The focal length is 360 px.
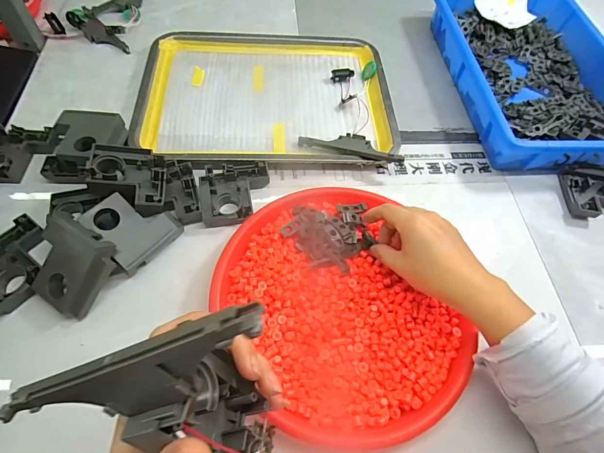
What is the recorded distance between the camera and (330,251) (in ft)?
1.220

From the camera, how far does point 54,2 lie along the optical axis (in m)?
0.595

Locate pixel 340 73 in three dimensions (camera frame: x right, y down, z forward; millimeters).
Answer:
(59, -232, 547)

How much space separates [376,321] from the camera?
0.353 meters

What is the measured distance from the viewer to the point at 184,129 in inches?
19.16

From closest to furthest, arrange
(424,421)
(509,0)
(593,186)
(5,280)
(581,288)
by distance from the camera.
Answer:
(424,421) → (5,280) → (581,288) → (593,186) → (509,0)

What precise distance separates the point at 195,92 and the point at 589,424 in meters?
0.563

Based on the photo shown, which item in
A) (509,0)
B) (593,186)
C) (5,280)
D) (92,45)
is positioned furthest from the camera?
(509,0)

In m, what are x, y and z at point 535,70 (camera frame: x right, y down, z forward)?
(0.387, -0.259, 0.598)

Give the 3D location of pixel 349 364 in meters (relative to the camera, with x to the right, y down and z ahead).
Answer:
(0.044, 0.127, 0.332)

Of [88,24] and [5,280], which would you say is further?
[88,24]

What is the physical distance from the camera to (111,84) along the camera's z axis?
531 mm

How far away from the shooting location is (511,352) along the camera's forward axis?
284mm

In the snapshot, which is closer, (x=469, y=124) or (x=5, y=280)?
(x=5, y=280)

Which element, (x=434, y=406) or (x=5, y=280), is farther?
(x=5, y=280)

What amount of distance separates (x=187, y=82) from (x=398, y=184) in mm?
341

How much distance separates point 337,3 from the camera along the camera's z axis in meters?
0.681

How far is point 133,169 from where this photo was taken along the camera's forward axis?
416 mm

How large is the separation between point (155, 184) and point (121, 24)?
0.353 metres

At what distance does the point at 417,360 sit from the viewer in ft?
1.110

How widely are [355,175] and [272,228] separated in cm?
14.6

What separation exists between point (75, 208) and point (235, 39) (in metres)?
0.381

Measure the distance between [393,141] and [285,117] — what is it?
0.506 feet
